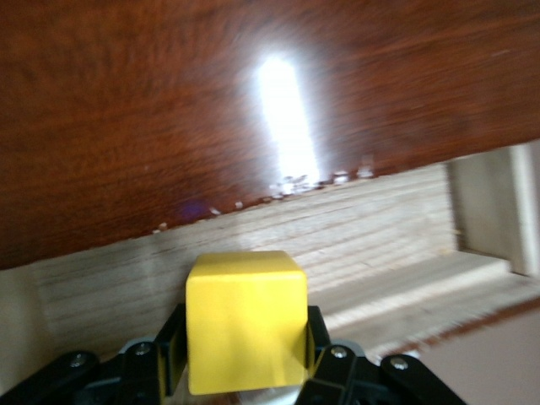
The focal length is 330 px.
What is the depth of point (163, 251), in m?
0.210
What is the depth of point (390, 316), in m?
0.197
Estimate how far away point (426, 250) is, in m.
0.249
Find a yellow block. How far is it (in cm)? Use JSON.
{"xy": [246, 297], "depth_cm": 13.2}
